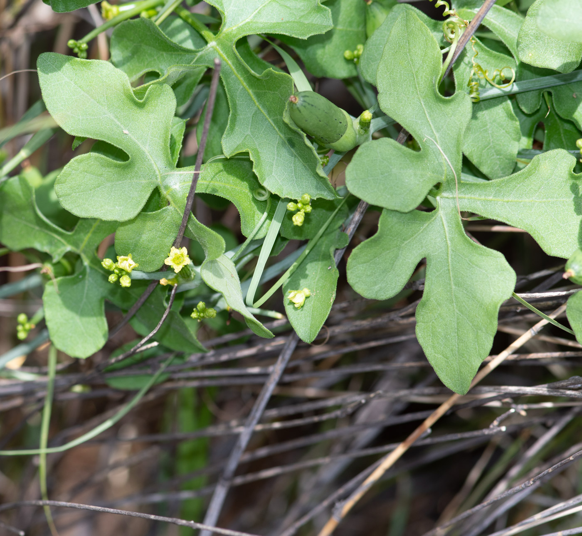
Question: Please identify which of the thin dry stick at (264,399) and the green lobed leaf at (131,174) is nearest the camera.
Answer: The green lobed leaf

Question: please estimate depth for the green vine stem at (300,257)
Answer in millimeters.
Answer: Approximately 398 mm

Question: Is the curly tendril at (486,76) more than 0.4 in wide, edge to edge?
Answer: Yes

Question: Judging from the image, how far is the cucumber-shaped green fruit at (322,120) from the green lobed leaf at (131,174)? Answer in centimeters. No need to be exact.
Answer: Approximately 10 cm

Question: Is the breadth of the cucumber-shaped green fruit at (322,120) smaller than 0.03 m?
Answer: Yes

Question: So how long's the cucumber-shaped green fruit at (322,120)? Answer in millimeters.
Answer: Approximately 39 mm

